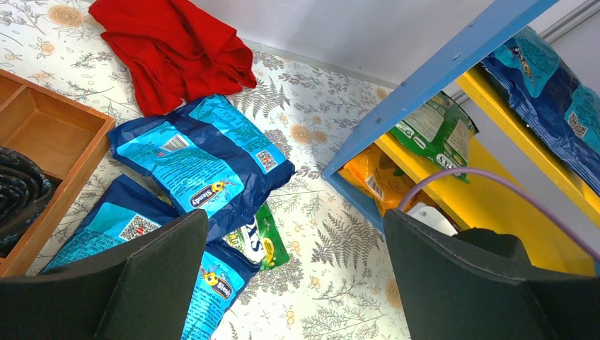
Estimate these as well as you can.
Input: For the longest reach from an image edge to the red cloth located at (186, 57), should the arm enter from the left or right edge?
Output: Right
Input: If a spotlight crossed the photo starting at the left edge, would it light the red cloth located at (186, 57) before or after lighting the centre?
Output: Before
